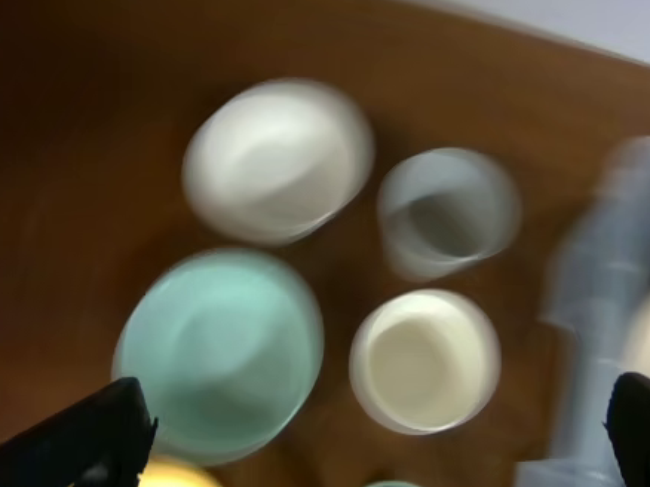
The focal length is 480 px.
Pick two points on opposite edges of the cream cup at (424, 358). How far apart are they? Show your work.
Real size ≈ 8.1 cm
Edge pixels: (424, 290), (424, 434)
Apparent size = 434 − 290 = 144 px
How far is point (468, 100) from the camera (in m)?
0.457
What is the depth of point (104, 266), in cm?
36.3
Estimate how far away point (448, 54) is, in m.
0.476
